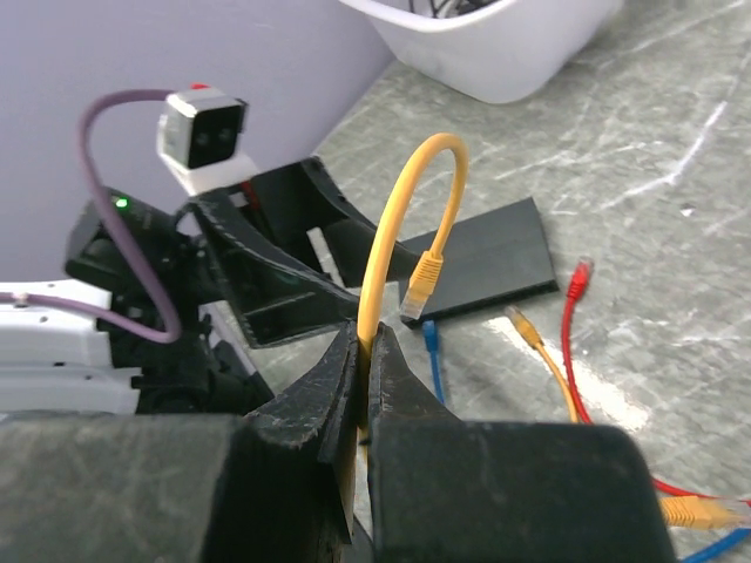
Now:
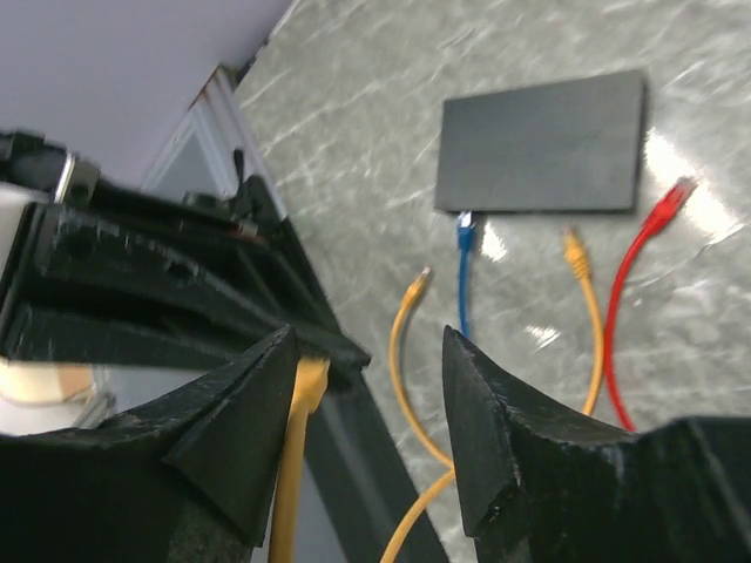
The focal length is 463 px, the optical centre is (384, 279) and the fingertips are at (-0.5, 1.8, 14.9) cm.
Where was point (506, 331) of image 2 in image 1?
[485, 410]
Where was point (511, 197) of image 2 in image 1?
[462, 295]
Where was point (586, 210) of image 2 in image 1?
[522, 291]
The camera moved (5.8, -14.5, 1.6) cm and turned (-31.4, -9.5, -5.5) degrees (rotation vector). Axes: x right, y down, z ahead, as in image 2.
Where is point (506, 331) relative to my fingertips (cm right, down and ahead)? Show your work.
In image 1: (485, 410)
Lens distortion: small
Corrected for the turn = (485, 410) rotated by (31.4, 9.5, 5.5) degrees = (569, 163)
Disparity in y = 163 - 331 = -168 px
Pixels from centre = 163 - 279 = -116 px
Depth = (focal length * move down - pixels from centre * move ahead) / disparity = (463 * (-14.5) - (-116) * 1.6) / (-168) = (-6713.5 - (-185.6)) / (-168) = -6527.9 / (-168) = 38.9 cm
Right of the camera = (x - centre x) * depth / focal length = (506 - 384) * 38.9 / 463 = 10.3 cm
Down from the camera = (y - centre y) * depth / focal length = (331 - 279) * 38.9 / 463 = 4.4 cm
From the fingertips = (right, down, depth) - fingertips = (10.3, 4.4, 38.9) - (-0.5, 1.8, 14.9) = (10.8, 2.6, 24.0) cm
If I closed now, would that point be between the fingertips? no
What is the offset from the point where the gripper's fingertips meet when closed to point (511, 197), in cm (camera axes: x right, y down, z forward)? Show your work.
In image 1: (462, 295)
Lens distortion: small
Corrected for the turn = (462, 295) rotated by (31.4, 9.5, 5.5) degrees = (576, 26)
Disparity in y = 26 - 197 = -171 px
Pixels from centre = 26 - 279 = -253 px
Depth = (focal length * move down - pixels from centre * move ahead) / disparity = (463 * (-14.5) - (-253) * 1.6) / (-171) = (-6713.5 - (-404.8)) / (-171) = -6308.7 / (-171) = 36.9 cm
Right of the camera = (x - centre x) * depth / focal length = (511 - 384) * 36.9 / 463 = 10.1 cm
Down from the camera = (y - centre y) * depth / focal length = (197 - 279) * 36.9 / 463 = -6.5 cm
From the fingertips = (right, down, depth) - fingertips = (10.1, -6.5, 36.9) - (-0.5, 1.8, 14.9) = (10.6, -8.3, 22.0) cm
If I closed now, would that point be between the fingertips? no
